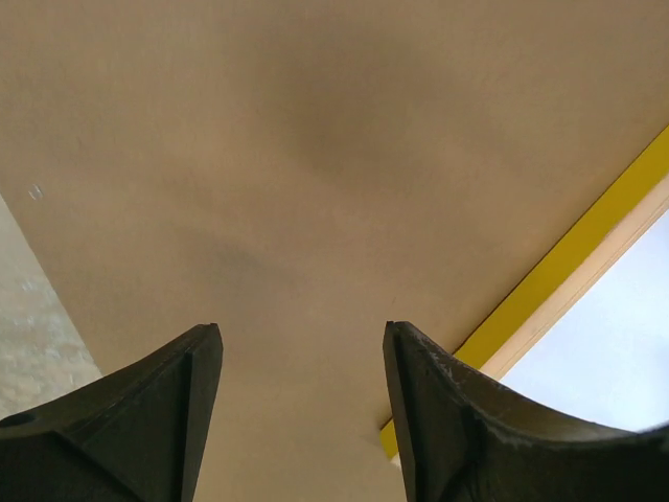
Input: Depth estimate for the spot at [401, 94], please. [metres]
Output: The spot at [401, 94] sits about 0.185 m away.
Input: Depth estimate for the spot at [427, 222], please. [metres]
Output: The spot at [427, 222] sits about 0.209 m away.
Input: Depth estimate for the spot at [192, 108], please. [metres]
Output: The spot at [192, 108] sits about 0.174 m away.
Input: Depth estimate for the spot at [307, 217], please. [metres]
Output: The spot at [307, 217] sits about 0.199 m away.
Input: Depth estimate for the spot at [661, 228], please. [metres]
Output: The spot at [661, 228] sits about 0.231 m away.
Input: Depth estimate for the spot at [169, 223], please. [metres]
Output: The spot at [169, 223] sits about 0.191 m away.
